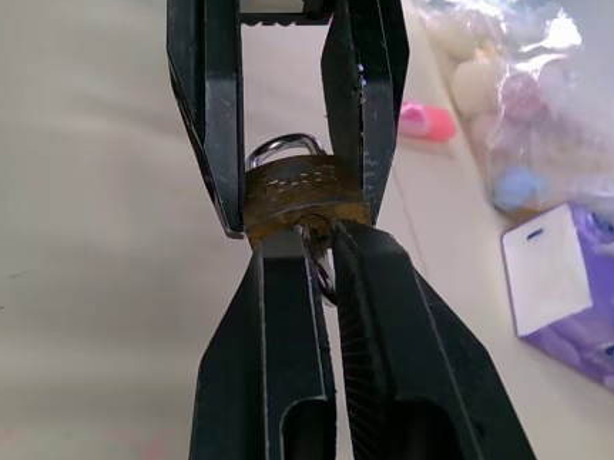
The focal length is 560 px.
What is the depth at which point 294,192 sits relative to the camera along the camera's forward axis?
0.11m

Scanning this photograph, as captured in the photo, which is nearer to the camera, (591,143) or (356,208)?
(356,208)

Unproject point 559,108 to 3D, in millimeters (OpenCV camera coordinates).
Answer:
(210, -102, 487)

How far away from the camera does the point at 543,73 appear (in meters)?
0.50

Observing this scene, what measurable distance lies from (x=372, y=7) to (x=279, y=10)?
1.21 inches

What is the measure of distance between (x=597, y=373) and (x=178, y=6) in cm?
39.8

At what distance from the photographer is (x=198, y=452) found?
5.9cm

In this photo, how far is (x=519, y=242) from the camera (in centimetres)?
43.8

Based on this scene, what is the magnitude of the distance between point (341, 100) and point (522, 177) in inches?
14.47

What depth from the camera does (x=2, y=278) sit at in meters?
0.20

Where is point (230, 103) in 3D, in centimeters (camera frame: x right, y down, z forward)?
(-1.6, -2.6, 11.5)

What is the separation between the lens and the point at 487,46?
520 millimetres

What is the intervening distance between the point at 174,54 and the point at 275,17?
0.04 metres

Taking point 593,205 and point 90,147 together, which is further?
point 593,205

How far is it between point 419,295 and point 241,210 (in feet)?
0.17

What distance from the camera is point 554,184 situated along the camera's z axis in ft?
1.51

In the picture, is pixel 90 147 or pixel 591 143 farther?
pixel 591 143

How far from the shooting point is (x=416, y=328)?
68mm

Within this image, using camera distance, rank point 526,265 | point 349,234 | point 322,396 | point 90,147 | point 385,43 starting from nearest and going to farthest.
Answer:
point 322,396 < point 349,234 < point 385,43 < point 90,147 < point 526,265

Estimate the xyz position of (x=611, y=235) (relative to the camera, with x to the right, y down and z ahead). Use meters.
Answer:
(0.213, 0.004, 0.411)

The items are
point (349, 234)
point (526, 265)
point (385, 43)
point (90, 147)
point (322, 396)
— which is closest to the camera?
point (322, 396)

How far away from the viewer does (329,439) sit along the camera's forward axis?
0.06m

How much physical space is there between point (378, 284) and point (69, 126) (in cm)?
21.7
